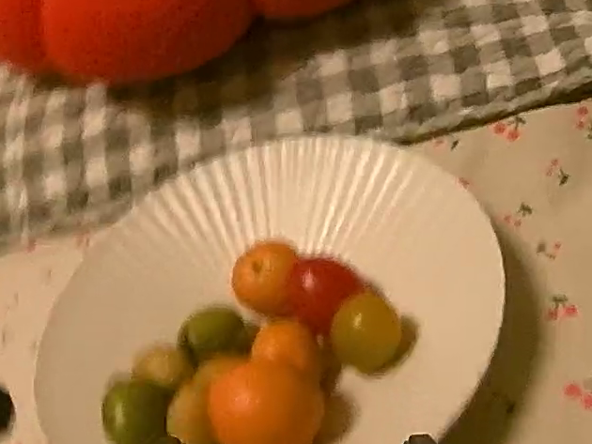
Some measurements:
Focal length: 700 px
Question: Sweeping upward from the bottom border of the picture, would the large orange at pixel 265,411 be reached after the olive-green fruit at pixel 366,329?
Answer: no

Question: Suppose the picture is mirrored top-to-bottom. Is the olive-green fruit at pixel 366,329 then to the left or right of the large orange at pixel 265,411?
Answer: right

Question: If you rotated this photo by 180 degrees, would the olive-green fruit at pixel 366,329 be the lower of the two, compared with the large orange at pixel 265,411?
Answer: yes

Question: If the olive-green fruit at pixel 366,329 were packed so it is in the same image column as the large orange at pixel 265,411, would that mean pushing it left?
Answer: yes

